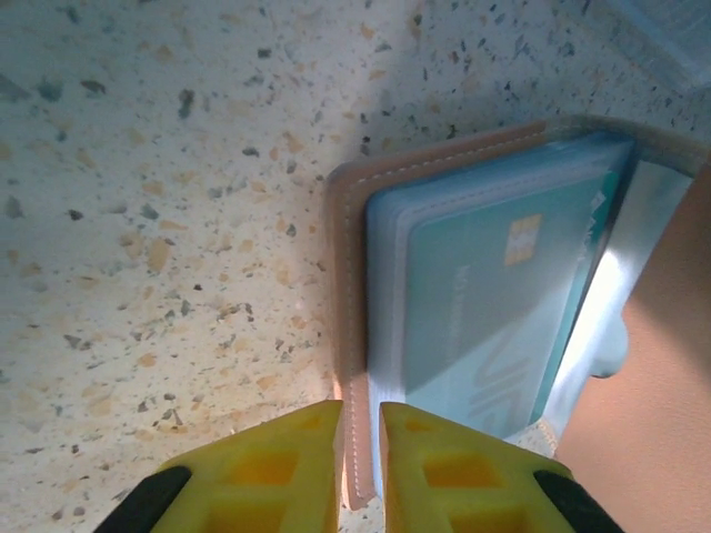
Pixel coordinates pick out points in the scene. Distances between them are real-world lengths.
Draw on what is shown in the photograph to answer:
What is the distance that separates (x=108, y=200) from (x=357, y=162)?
42 millimetres

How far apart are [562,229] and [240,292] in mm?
70

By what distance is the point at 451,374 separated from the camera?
101 mm

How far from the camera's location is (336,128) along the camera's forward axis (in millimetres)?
82

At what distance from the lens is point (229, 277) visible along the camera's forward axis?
0.263ft

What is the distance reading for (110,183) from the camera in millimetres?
64

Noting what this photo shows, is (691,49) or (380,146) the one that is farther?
(691,49)

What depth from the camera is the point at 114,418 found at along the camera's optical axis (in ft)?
0.25

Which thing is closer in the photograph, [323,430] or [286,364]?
[323,430]

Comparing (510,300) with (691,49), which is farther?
(691,49)

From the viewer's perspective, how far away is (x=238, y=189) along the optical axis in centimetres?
7.5

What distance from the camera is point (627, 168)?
96 millimetres

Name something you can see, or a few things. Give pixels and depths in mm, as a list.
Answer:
- thin teal-blue credit cards [489, 300]: 94 mm

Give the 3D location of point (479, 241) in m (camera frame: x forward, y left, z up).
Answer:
(0.084, -0.024, 0.005)

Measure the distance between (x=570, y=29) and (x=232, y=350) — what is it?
0.11 metres

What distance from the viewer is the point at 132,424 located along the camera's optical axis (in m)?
0.08

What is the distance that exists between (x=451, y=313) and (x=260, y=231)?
4.2 centimetres

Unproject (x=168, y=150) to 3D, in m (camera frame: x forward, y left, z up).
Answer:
(0.067, 0.029, 0.018)
